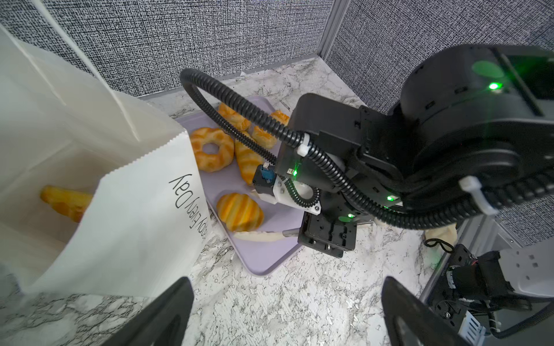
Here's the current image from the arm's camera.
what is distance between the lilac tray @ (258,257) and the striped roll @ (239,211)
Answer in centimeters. 8.9 cm.
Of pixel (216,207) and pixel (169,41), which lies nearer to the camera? Pixel (216,207).
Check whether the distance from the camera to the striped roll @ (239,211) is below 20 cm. No.
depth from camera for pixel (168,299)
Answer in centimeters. 8.0 cm.
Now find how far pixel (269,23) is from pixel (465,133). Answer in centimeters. 63.5 cm.
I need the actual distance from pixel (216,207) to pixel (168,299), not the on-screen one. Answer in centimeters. 30.4 cm.
